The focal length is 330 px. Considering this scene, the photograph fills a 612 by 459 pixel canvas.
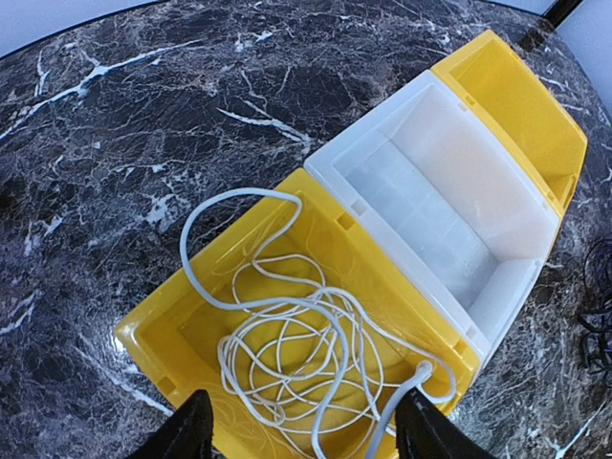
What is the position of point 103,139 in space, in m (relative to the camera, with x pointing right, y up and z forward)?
(-0.157, 0.074, 0.227)

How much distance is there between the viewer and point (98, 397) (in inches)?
7.05

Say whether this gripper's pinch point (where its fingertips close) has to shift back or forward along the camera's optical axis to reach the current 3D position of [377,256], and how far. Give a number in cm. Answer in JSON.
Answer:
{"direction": "forward", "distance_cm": 6.0}

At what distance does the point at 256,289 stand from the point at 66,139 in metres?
0.20

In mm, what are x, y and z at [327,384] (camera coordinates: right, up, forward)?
(20, -102, 201)

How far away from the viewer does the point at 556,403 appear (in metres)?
0.23

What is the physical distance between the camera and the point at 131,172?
224 millimetres

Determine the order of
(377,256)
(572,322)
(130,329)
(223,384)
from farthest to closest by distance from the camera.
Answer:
(572,322) → (223,384) → (377,256) → (130,329)

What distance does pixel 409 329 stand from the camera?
166mm

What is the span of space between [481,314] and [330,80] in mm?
231

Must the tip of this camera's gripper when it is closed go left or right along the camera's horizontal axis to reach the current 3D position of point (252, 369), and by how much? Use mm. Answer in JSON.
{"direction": "left", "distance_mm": 31}

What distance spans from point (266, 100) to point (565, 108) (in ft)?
1.39

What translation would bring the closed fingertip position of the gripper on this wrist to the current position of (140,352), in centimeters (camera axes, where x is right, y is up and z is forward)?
(-7.1, 0.2, 3.2)

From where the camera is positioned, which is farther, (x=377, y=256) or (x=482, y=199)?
(x=482, y=199)

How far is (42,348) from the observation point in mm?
180

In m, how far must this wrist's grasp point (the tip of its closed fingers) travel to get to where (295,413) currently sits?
0.12

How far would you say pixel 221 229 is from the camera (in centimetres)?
22.4

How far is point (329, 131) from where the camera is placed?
0.843 ft

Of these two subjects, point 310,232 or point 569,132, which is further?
point 569,132

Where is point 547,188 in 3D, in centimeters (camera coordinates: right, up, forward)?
(17.5, 2.9, 18.3)

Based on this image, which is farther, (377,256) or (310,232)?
(310,232)

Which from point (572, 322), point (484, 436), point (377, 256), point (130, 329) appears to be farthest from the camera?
point (572, 322)

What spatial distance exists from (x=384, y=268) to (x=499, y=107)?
24.2 cm

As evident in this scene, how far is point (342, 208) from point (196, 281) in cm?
7.6

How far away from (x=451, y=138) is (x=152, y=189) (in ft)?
0.71

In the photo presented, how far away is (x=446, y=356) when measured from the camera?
15.2 centimetres

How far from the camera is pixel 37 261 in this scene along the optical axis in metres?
0.20
